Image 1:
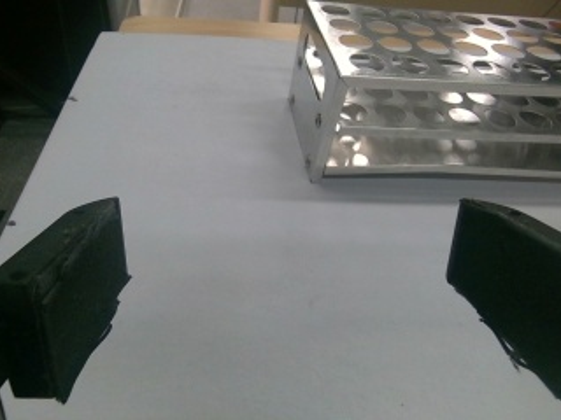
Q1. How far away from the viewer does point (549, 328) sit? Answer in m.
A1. 0.077 meters

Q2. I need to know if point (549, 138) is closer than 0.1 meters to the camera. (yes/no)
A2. No

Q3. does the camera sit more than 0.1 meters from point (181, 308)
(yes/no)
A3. Yes

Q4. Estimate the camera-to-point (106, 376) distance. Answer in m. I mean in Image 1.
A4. 0.143 meters

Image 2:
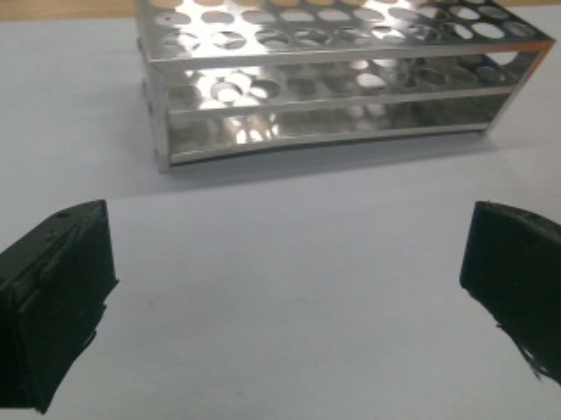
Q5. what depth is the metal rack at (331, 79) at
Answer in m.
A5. 0.227 meters

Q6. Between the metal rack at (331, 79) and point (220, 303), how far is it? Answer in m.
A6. 0.144 meters

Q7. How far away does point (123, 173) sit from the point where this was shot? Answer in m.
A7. 0.218 meters

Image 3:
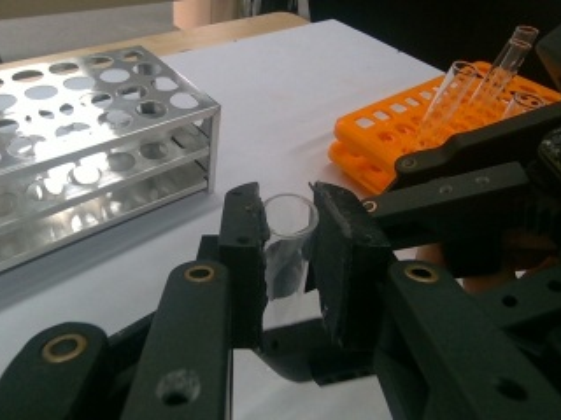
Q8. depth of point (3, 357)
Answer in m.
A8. 0.176 meters

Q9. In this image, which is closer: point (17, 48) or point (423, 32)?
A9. Point (423, 32)

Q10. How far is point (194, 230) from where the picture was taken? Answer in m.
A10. 0.256 meters

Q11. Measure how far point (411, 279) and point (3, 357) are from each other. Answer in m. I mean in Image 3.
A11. 0.201 meters

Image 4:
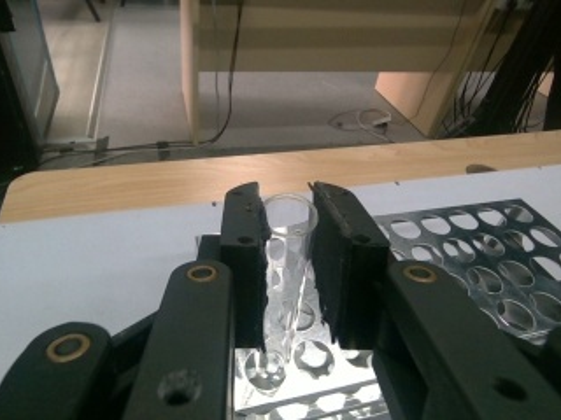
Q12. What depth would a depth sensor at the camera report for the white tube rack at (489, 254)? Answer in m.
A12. 0.246 meters

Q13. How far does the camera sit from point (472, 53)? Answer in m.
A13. 1.622 meters

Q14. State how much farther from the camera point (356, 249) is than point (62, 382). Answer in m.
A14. 0.032 meters

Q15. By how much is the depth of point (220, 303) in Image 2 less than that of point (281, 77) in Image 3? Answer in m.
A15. 0.260 meters

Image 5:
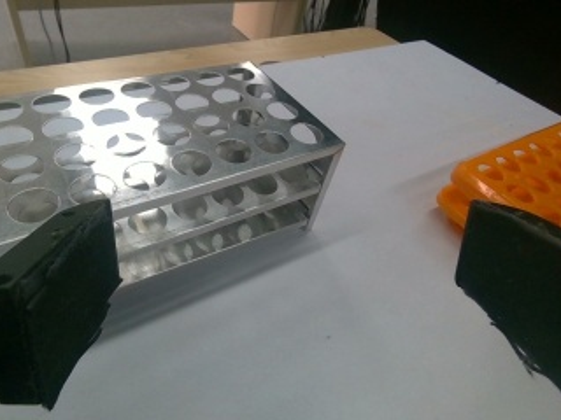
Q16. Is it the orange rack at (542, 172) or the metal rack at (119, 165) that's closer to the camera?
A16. The metal rack

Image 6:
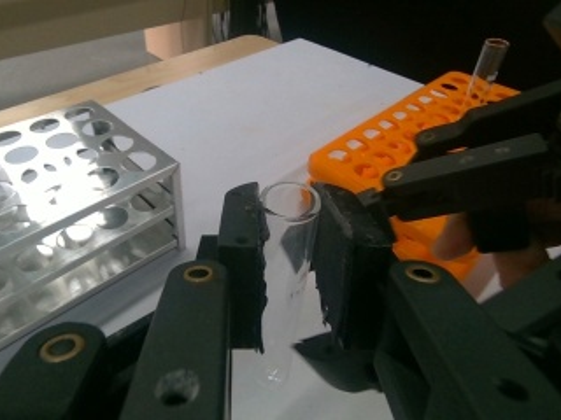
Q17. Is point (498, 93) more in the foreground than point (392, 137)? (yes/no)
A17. No

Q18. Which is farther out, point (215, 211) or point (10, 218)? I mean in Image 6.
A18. Point (215, 211)

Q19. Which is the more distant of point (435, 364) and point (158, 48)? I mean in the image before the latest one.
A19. Point (158, 48)

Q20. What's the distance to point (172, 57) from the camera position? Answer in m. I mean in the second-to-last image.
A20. 0.445 meters

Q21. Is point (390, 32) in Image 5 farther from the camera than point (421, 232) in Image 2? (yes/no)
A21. Yes

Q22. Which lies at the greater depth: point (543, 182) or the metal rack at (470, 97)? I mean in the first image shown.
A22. Point (543, 182)

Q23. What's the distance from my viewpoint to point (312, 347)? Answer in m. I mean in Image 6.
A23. 0.112 meters

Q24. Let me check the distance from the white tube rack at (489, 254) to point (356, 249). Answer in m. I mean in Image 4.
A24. 0.201 meters

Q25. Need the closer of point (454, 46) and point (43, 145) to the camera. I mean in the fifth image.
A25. Point (43, 145)

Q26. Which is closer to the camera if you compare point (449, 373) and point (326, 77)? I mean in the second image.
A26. Point (449, 373)

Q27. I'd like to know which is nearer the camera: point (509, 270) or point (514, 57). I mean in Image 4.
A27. Point (509, 270)

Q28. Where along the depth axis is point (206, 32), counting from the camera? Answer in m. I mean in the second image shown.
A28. 0.193 meters

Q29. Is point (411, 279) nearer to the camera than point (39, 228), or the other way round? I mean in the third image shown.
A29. Point (411, 279)

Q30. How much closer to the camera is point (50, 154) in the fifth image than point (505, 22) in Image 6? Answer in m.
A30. 0.715 meters

